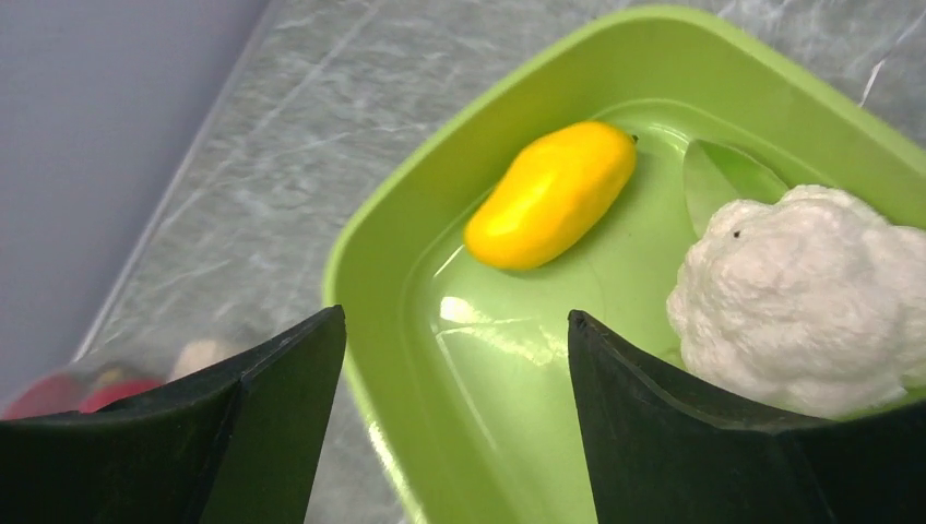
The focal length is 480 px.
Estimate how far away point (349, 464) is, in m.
0.34
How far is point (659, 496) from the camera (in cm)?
7.5
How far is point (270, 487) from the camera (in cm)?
9.6
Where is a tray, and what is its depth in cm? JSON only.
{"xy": [454, 366], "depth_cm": 32.5}
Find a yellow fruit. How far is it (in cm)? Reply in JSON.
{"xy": [564, 180], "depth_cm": 27.9}
